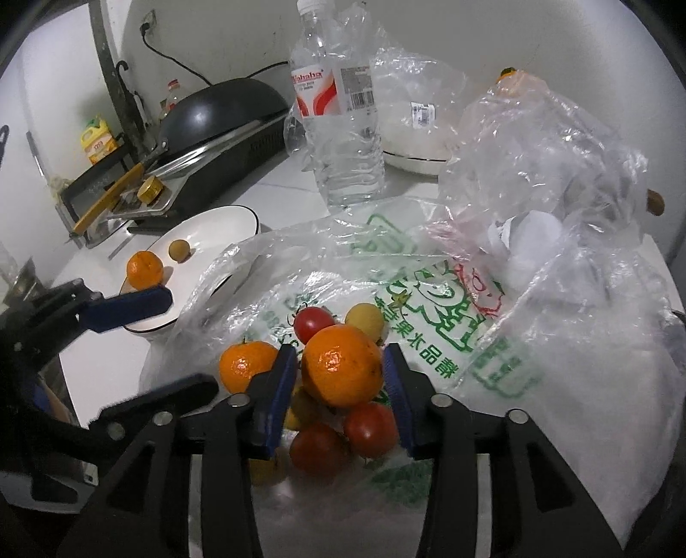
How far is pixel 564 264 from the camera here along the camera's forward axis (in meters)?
0.110

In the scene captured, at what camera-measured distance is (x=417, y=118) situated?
0.831ft

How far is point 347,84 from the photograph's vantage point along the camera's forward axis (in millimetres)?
165

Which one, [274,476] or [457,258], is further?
[457,258]

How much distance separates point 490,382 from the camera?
124 mm

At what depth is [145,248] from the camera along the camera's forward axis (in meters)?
0.342

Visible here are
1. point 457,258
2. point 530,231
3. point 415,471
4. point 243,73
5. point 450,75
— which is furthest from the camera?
point 243,73

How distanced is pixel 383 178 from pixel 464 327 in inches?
6.40

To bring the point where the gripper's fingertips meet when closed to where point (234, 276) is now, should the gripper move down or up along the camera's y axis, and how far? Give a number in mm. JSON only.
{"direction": "up", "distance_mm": 39}

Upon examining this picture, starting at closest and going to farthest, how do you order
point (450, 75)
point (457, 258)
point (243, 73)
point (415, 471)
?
1. point (415, 471)
2. point (457, 258)
3. point (450, 75)
4. point (243, 73)

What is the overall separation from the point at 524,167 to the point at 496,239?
55mm

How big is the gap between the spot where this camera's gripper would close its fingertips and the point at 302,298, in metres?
0.075

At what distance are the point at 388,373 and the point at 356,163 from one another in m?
0.182

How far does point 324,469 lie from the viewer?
0.098 m

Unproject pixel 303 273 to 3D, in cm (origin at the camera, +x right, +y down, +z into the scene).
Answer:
(-2.6, -0.5, 19.5)

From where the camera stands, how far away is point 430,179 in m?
0.293

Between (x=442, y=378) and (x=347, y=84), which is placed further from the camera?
(x=347, y=84)

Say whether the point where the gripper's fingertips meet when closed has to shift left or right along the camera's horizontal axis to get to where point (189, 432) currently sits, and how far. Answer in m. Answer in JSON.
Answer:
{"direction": "left", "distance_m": 0.049}

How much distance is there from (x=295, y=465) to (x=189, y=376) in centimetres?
6.7

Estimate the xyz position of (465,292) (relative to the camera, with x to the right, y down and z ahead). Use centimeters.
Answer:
(8.8, 0.8, 16.9)

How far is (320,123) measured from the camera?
19.3 cm

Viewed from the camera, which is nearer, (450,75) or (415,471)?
(415,471)

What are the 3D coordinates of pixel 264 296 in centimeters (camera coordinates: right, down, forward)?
(-5.4, 1.2, 18.6)

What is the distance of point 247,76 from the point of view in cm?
49.0

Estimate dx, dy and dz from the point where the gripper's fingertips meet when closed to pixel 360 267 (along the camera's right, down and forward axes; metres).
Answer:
(0.015, -0.046, 0.068)

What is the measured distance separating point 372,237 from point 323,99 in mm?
119
